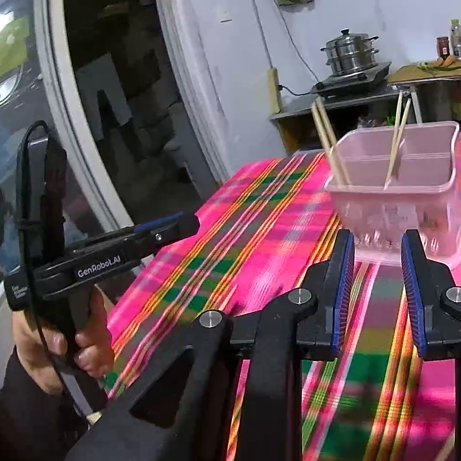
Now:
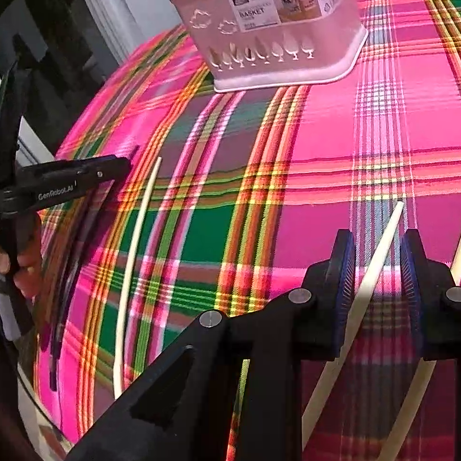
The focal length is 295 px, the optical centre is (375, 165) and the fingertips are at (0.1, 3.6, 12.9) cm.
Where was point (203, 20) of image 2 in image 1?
[355, 213]
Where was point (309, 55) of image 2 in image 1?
[434, 250]
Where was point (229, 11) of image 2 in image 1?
[380, 213]
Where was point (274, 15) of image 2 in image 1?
[415, 224]
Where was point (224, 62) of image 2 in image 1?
[364, 240]
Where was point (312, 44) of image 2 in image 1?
[437, 244]
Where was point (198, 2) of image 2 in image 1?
[354, 200]
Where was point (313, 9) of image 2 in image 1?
[444, 225]
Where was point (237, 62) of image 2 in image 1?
[377, 244]
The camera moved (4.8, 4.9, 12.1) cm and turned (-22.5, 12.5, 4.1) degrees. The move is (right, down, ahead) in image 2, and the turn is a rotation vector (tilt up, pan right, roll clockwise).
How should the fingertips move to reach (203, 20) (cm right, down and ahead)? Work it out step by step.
Same point in image 1: (355, 213)
Lens distortion: too large to triangulate
Depth by eye ≈ 19.3 cm
Right of the camera ≈ -14.3 cm
Down from the camera ≈ -12.1 cm
Offset = (right, down, depth) - fingertips = (-14.3, -12.1, 19.3) - (0.1, 3.6, 12.9) = (-14.4, -15.7, 6.4) cm
Is that point where the fingertips would close? no
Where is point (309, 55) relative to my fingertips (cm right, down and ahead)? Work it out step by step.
Same point in image 1: (434, 250)
Lens distortion: too large to triangulate
Depth by eye ≈ 21.3 cm
Right of the camera ≈ -5.1 cm
Down from the camera ≈ -8.5 cm
Offset = (right, down, depth) - fingertips = (-5.1, -8.5, 21.3) - (0.1, 3.6, 12.9) = (-5.2, -12.1, 8.4) cm
Is that point where the fingertips would close? no
